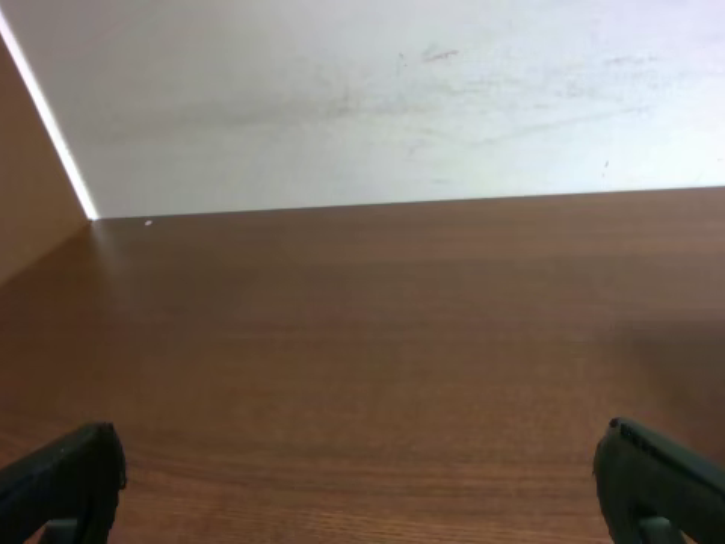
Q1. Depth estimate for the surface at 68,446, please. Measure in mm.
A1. 80 mm or so.

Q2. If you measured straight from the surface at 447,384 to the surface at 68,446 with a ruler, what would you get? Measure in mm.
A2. Around 284 mm, point to point.

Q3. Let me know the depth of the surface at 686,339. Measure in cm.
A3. That's 34.5 cm.

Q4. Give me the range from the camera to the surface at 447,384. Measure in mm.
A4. Looks like 339 mm.

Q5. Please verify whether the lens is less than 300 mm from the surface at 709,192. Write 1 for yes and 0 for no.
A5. 0

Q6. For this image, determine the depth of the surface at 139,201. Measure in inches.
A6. It's roughly 27.7 in from the lens.

